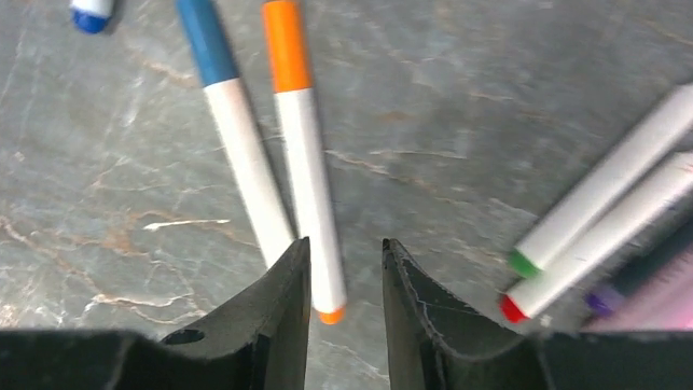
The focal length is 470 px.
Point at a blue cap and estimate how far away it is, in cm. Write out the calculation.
Location: (197, 11)
Opposite edges: (189, 43), (223, 32)
Apparent span = √((223 - 189)² + (43 - 32)²) = 36 px
True span ≈ 1.2 cm
Depth = focal length × true span / apparent span = 470 × 1.2 / 36 = 15.7 cm
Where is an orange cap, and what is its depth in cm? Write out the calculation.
Location: (282, 21)
Opposite edges: (280, 0), (293, 90)
Apparent span = √((293 - 280)² + (90 - 0)²) = 91 px
True span ≈ 3.0 cm
Depth = focal length × true span / apparent span = 470 × 3.0 / 91 = 15.5 cm
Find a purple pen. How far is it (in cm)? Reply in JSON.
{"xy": [607, 298], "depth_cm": 19.1}
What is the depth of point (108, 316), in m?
0.195
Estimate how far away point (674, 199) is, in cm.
17.8
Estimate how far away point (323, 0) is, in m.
0.165
